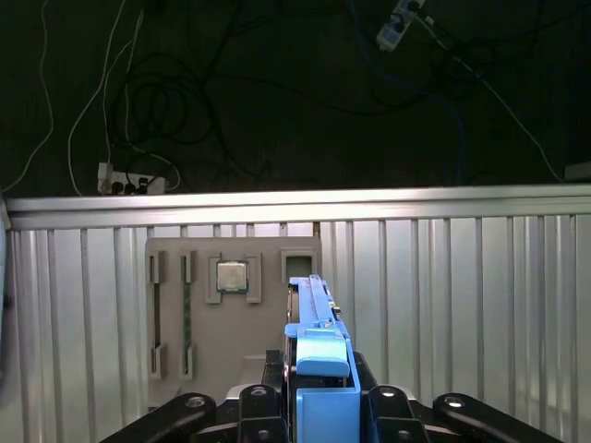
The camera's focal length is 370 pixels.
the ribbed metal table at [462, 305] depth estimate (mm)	450
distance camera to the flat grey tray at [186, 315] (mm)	424
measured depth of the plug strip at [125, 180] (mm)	1230
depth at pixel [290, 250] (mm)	411
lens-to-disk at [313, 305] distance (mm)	180
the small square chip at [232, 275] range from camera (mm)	421
